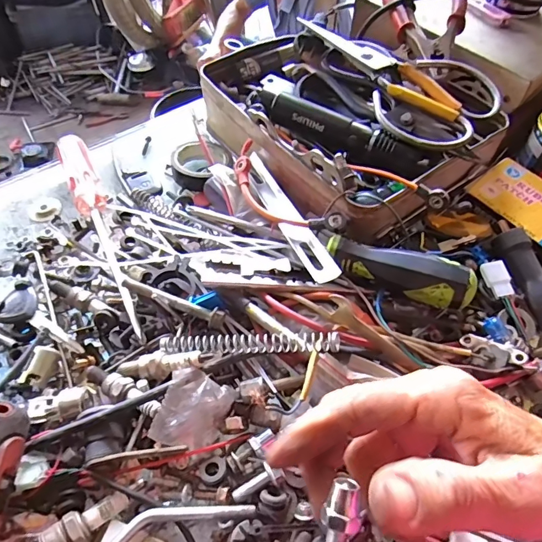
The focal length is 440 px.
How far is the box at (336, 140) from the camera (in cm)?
41.2
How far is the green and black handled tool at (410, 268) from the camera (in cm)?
32.0
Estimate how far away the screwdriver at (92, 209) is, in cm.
36.5
